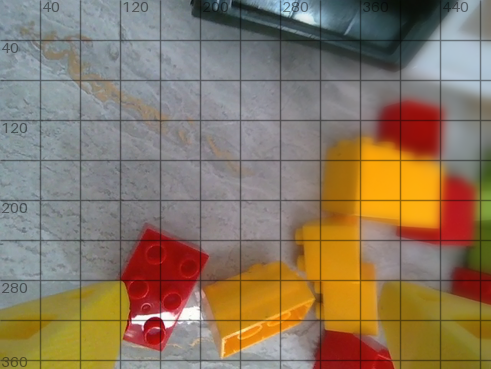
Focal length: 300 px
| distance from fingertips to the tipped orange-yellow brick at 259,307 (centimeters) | 5 |
